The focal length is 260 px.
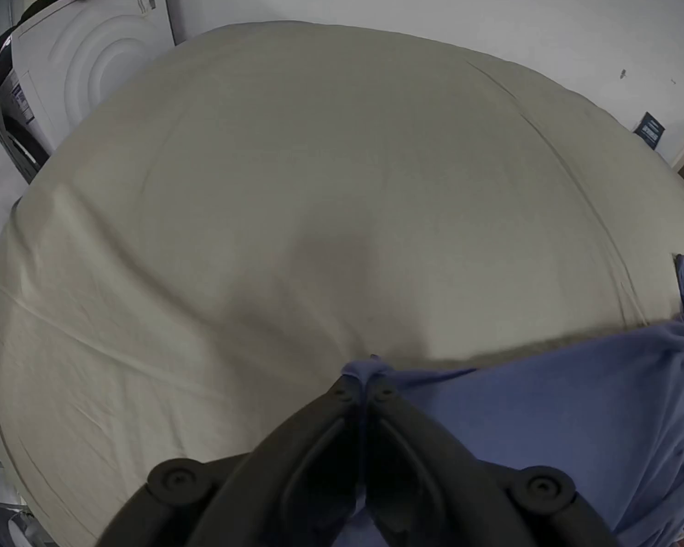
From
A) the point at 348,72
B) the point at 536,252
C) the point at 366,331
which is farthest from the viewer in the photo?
the point at 348,72

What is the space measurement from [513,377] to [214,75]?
1.625ft

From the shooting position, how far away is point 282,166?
18.6 centimetres

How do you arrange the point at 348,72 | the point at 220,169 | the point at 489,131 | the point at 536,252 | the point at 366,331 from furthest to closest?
the point at 348,72 > the point at 489,131 > the point at 220,169 > the point at 536,252 > the point at 366,331

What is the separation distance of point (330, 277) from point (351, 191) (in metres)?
0.07

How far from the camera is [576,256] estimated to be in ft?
0.51

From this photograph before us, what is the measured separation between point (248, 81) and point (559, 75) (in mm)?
960

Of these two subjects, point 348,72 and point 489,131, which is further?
point 348,72

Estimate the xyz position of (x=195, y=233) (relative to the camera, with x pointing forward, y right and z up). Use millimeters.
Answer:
(158, -99, 26)

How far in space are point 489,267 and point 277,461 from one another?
0.15 m

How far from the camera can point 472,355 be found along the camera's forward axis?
0.410ft

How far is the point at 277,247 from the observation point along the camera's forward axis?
0.15 m

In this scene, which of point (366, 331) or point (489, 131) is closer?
point (366, 331)

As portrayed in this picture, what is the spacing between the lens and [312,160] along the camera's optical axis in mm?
190

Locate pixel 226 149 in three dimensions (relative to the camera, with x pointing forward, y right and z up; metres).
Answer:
(0.198, -0.103, 0.106)

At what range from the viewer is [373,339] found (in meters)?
0.13

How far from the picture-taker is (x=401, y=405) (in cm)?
7.8

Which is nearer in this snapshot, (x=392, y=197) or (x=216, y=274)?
(x=216, y=274)

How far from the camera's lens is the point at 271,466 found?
52 mm

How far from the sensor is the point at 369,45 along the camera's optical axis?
0.37 m

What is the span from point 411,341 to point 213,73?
45.3 centimetres

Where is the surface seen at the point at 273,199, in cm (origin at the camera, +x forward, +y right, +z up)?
(17.1, -4.7, 5.0)

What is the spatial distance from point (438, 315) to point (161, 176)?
0.799ft
